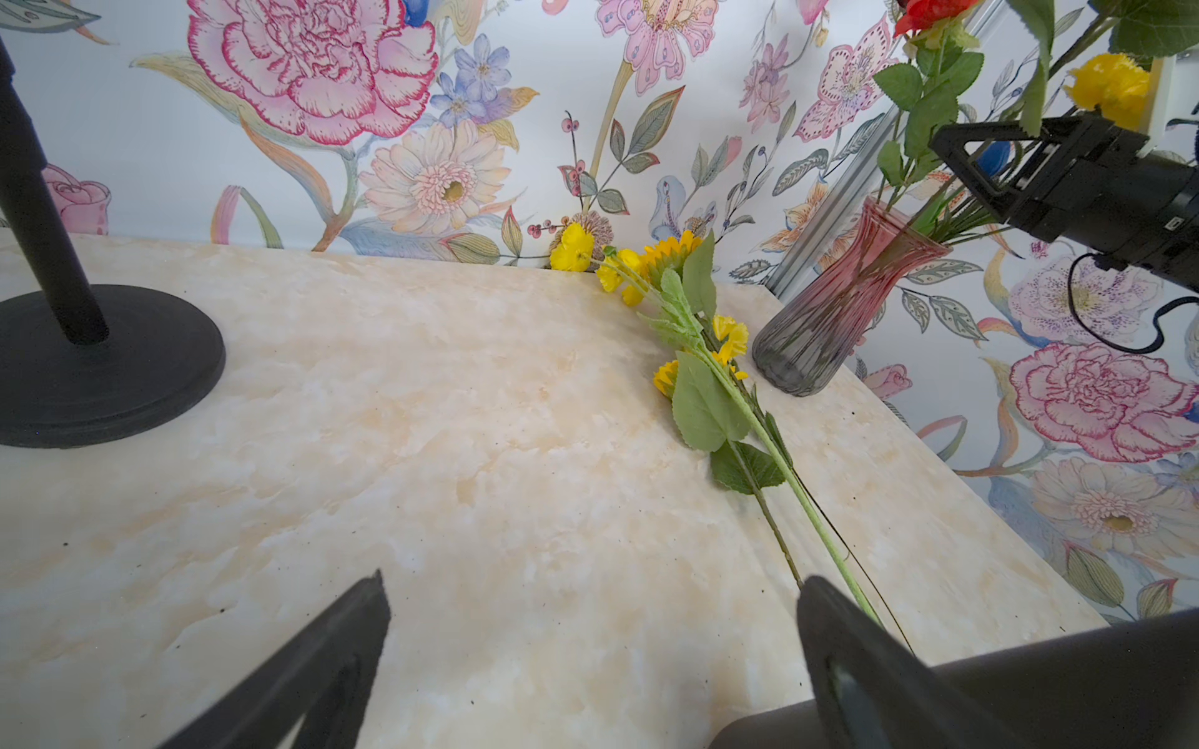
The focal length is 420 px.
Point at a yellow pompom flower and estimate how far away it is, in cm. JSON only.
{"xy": [572, 253], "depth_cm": 53.1}
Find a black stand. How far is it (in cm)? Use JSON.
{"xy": [110, 354], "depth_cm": 23.8}
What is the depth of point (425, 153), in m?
0.396
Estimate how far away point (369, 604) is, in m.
0.089
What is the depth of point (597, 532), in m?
0.301
